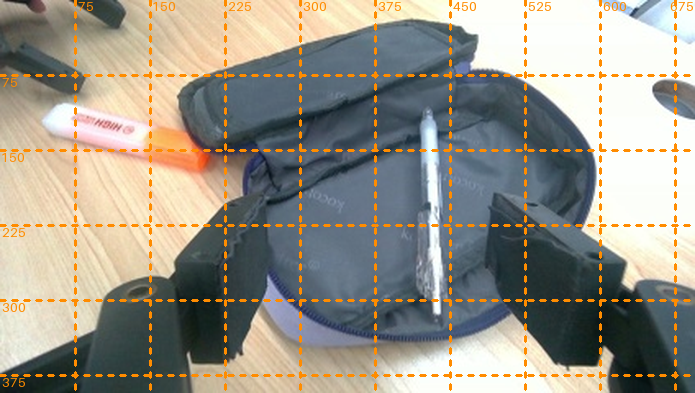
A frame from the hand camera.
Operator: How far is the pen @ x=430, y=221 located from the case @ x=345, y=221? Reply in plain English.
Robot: As the crow flies, the pen @ x=430, y=221 to the case @ x=345, y=221 is 52 millimetres.
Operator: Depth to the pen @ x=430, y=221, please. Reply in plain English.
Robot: The estimated depth of the pen @ x=430, y=221 from the camera is 203 millimetres.
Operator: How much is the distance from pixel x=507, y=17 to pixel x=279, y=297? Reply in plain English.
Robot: The distance of pixel x=507, y=17 from pixel x=279, y=297 is about 354 millimetres.
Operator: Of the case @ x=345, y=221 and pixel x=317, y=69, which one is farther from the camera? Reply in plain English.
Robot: Between pixel x=317, y=69 and the case @ x=345, y=221, the one lying at greater depth is pixel x=317, y=69.
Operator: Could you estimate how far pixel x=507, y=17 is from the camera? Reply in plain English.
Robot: The camera sees pixel x=507, y=17 at a depth of 359 millimetres.
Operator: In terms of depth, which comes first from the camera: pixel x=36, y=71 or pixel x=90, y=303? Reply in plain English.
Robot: The nearer to the camera, of pixel x=36, y=71 and pixel x=90, y=303, is pixel x=90, y=303.
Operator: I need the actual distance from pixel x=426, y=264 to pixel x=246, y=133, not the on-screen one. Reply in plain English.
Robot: The distance of pixel x=426, y=264 from pixel x=246, y=133 is about 130 millimetres.
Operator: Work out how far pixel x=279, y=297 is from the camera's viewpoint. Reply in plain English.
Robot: Relative to the camera, pixel x=279, y=297 sits at a depth of 176 millimetres.
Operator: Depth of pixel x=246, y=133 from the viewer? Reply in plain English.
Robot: Pixel x=246, y=133 appears at a camera distance of 215 millimetres.
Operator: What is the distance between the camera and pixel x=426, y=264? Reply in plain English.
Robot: From where the picture was taken, pixel x=426, y=264 is about 190 millimetres away.
